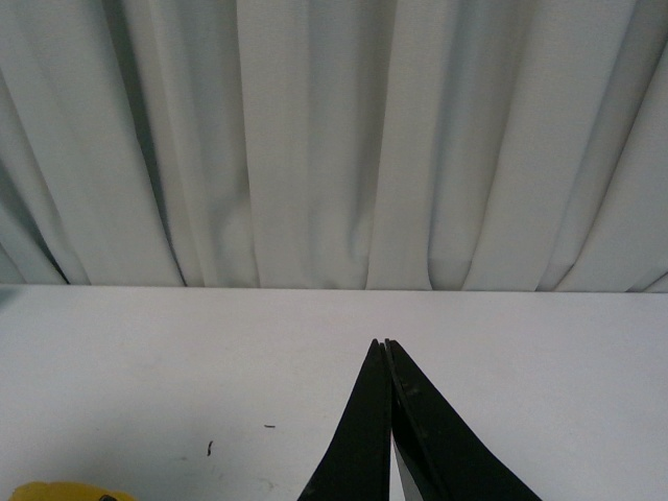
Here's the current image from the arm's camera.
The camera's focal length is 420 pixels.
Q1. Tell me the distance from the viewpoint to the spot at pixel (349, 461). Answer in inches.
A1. 2.5 in

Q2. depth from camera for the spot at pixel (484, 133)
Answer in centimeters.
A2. 43.1 cm

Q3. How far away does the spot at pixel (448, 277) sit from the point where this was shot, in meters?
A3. 0.542 m

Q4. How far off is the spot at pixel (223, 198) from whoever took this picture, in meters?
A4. 0.480 m

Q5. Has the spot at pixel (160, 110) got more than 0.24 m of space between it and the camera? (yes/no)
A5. yes

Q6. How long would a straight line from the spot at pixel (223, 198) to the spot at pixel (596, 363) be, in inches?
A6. 17.6 in

